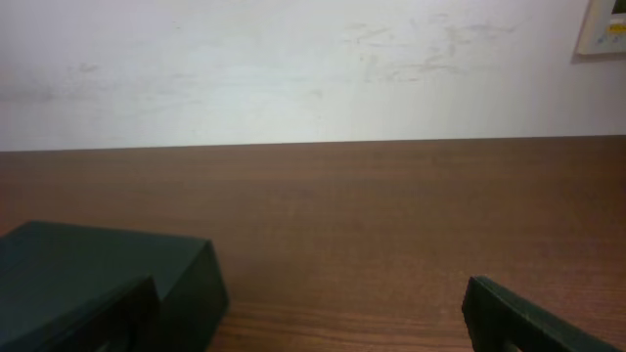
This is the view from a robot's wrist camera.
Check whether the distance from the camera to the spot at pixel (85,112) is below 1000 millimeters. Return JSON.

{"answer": true}

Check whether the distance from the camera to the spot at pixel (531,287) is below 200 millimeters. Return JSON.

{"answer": false}

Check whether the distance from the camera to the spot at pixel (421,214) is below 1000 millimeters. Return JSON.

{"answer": true}

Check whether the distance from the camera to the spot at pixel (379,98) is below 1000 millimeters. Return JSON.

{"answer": true}

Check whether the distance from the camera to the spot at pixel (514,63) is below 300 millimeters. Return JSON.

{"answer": false}

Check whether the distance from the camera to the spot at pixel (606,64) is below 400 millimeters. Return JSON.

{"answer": false}

